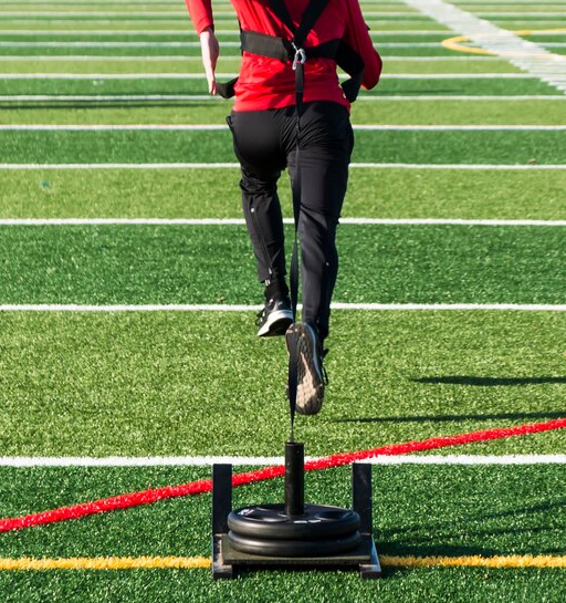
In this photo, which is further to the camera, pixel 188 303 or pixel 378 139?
pixel 378 139

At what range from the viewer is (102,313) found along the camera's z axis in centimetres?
1260

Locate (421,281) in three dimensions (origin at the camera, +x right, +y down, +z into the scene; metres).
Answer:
(0.73, -0.11, 13.67)

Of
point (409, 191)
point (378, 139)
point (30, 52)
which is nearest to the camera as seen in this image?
point (409, 191)

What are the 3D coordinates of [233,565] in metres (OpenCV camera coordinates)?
(-0.14, 0.73, 7.19)

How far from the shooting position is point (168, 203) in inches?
686

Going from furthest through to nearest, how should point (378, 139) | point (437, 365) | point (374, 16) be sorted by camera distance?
point (374, 16) → point (378, 139) → point (437, 365)

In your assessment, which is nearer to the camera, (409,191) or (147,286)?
(147,286)

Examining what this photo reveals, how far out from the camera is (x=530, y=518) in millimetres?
7973

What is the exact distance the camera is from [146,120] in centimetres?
2409

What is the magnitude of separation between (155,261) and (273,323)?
10.1ft

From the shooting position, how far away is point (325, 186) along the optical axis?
9363 millimetres

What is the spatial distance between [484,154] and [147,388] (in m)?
10.8

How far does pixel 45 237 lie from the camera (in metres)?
15.6

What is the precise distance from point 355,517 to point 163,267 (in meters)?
7.11

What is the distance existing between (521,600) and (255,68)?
10.4 ft

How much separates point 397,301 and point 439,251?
2.00 m

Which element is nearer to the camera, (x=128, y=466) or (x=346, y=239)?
(x=128, y=466)

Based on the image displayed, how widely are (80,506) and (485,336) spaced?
160 inches

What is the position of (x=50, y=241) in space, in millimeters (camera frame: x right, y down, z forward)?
(-1385, -355, 15391)

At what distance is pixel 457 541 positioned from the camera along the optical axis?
7.65 metres

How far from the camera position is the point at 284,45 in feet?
30.6

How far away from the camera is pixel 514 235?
1571 cm
